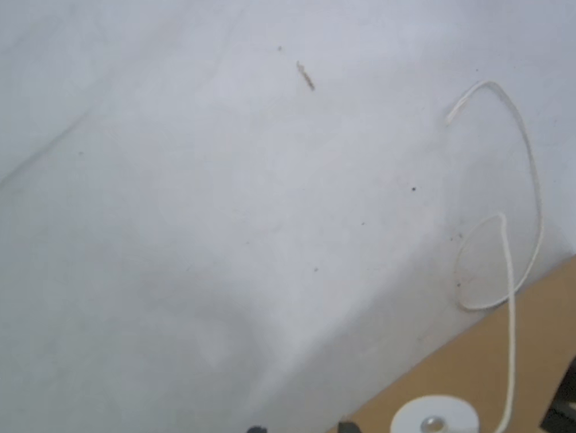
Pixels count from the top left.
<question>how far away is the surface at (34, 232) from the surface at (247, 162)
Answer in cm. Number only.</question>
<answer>6.1</answer>
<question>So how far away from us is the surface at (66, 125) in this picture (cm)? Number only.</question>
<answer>10.6</answer>
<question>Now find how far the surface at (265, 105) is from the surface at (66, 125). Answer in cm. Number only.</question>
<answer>5.9</answer>
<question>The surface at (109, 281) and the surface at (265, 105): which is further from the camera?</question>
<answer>surface at (265, 105)</answer>
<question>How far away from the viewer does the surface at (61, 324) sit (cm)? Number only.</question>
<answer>9.7</answer>
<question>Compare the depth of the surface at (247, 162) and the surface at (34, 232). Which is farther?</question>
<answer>surface at (247, 162)</answer>
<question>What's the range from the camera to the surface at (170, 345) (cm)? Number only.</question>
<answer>10.6</answer>
